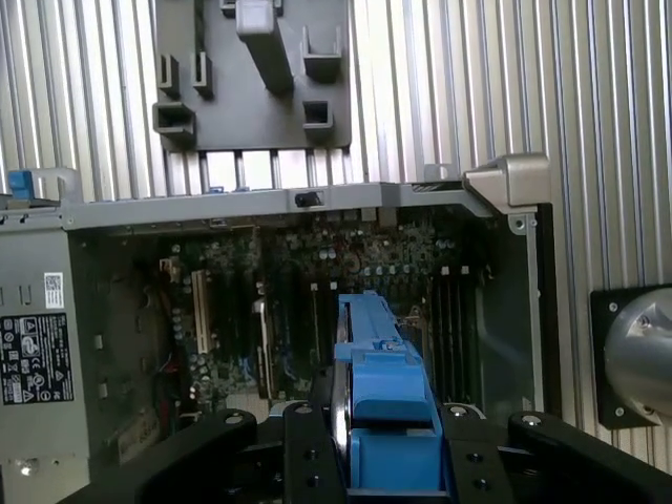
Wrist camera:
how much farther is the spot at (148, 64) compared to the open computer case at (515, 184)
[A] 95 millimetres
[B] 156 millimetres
[B] 156 millimetres

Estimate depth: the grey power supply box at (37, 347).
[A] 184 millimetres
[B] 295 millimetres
[B] 295 millimetres

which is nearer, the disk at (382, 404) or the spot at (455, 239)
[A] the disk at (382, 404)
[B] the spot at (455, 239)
[A] the disk at (382, 404)

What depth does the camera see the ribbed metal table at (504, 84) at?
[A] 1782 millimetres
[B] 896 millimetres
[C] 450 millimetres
[C] 450 millimetres

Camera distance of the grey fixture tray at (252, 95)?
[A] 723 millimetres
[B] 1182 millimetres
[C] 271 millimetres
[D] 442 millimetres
[D] 442 millimetres

